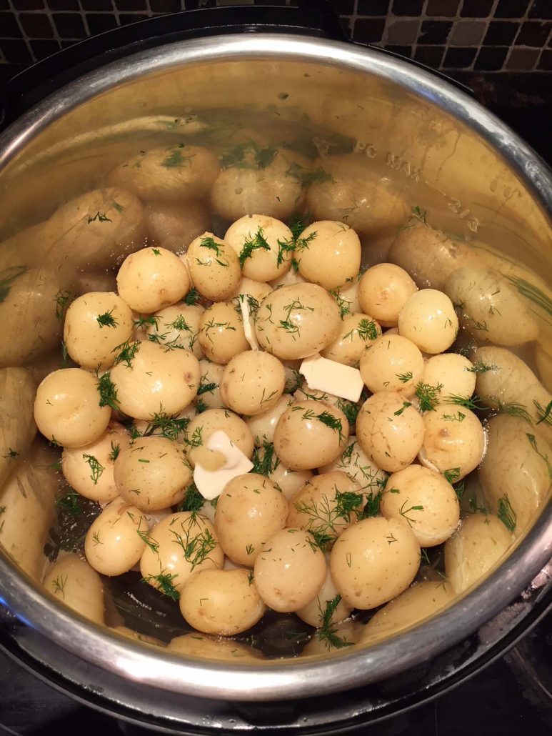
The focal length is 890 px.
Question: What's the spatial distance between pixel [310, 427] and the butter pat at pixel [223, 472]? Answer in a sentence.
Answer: The Euclidean distance from pixel [310, 427] to the butter pat at pixel [223, 472] measures 4.7 cm.

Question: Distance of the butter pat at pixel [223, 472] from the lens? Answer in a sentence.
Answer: The distance between the camera and the butter pat at pixel [223, 472] comes out to 42.0 cm.

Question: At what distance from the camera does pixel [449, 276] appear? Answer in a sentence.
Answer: The z-distance from the camera to pixel [449, 276] is 46.0 cm.

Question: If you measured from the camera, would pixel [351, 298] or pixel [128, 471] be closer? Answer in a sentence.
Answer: Between pixel [351, 298] and pixel [128, 471], the one that comes first in depth is pixel [128, 471].

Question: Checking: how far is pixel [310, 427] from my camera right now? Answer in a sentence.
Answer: From the lens, pixel [310, 427] is about 40.9 cm away.

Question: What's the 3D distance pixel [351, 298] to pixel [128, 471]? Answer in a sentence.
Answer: The real-world distance between pixel [351, 298] and pixel [128, 471] is approximately 15.0 cm.

